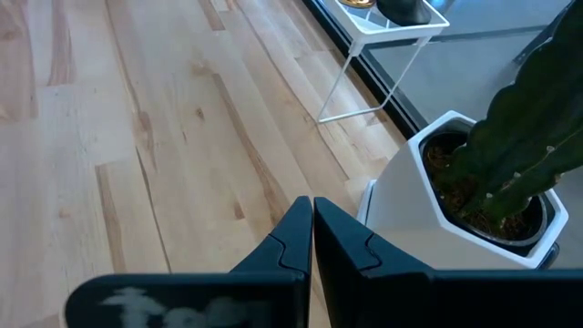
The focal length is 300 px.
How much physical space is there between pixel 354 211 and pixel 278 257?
12.23 inches

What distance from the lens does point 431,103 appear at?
1.912 m

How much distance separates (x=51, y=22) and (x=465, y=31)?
2.988 m

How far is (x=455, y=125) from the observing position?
27.0cm

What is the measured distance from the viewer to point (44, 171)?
302 mm

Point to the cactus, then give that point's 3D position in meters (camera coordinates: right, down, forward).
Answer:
(474, 183), at (0.146, 0.017, 0.233)

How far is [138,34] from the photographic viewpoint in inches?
17.34

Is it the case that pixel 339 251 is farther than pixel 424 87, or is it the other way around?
pixel 424 87

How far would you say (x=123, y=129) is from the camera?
1.143ft

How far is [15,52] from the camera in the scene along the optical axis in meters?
0.372

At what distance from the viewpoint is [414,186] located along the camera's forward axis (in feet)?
0.789

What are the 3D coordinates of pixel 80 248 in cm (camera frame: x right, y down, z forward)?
(-19.5, 8.1, 27.2)

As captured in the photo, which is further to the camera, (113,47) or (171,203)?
(113,47)

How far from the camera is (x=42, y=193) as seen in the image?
0.952 ft

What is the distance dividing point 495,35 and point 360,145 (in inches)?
119.06

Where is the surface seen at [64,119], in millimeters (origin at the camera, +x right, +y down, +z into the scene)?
(-261, -48, 338)

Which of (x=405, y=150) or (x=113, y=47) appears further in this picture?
(x=113, y=47)
